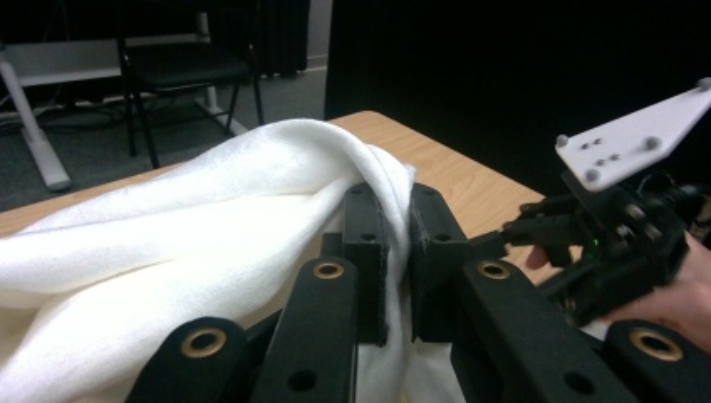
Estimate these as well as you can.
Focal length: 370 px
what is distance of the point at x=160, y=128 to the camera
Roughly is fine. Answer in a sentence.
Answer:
The camera is 68 in from the point at x=160, y=128.
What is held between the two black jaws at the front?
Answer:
A white cloth
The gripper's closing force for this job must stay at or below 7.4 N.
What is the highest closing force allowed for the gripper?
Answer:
7.4 N
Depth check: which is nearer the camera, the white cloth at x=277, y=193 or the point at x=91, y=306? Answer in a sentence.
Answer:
The point at x=91, y=306 is nearer the lens.
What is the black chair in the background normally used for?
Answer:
It is used for sitting on.
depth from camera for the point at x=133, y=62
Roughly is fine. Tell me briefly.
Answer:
48 in, roughly.
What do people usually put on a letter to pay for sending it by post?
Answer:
A postage stamp
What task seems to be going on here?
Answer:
Gripping and handling fabric
